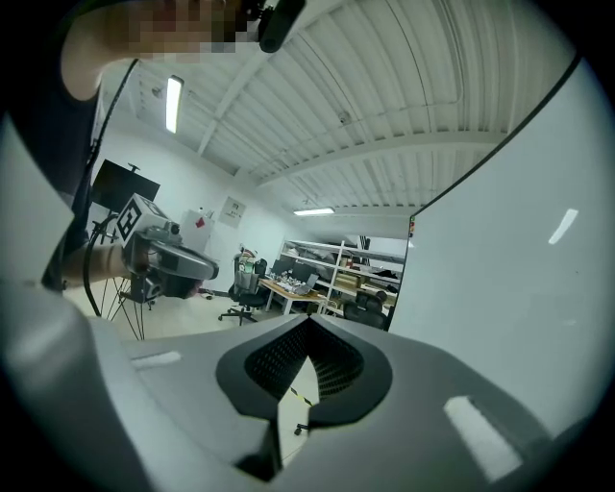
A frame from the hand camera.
So how far away from us is the surface at (272, 114) in this picture?
Answer:
Roughly 1.42 m
How far is it from the surface at (290, 112) over to the surface at (240, 202)?
Answer:
Roughly 2.17 m
How big is the depth gap between the surface at (186, 168) and the surface at (290, 112)?
Answer:
Roughly 0.78 m
Need depth of the surface at (253, 196) from the camera.
Answer:
Roughly 3.19 m
What's the distance between the surface at (186, 168) and the surface at (318, 175)?
Answer:
Roughly 2.59 m
Which one's further back, the surface at (240, 202) or the surface at (318, 175)?
Answer:
The surface at (240, 202)
Camera-to-surface at (273, 144) range?
Answer:
Roughly 1.98 m
